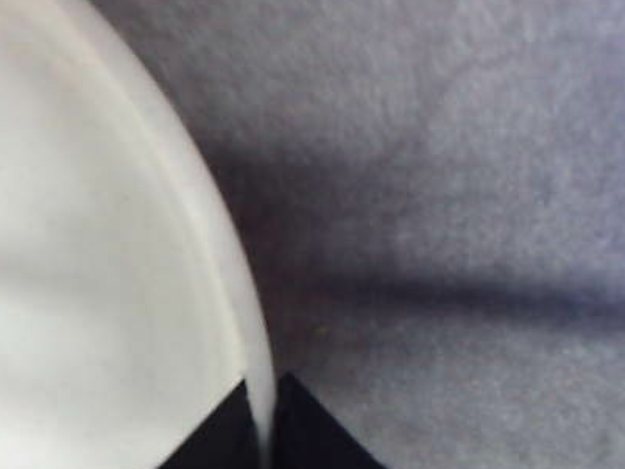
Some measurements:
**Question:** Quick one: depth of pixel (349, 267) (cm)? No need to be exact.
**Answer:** 17 cm

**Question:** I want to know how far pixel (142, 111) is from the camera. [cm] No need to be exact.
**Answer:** 14 cm

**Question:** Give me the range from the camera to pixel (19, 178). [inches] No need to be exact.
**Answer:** 6 in

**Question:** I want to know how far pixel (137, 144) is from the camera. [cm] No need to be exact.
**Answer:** 14 cm

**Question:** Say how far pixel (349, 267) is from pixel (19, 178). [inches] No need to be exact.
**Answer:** 3 in

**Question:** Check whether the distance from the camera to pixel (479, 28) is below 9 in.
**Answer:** Yes

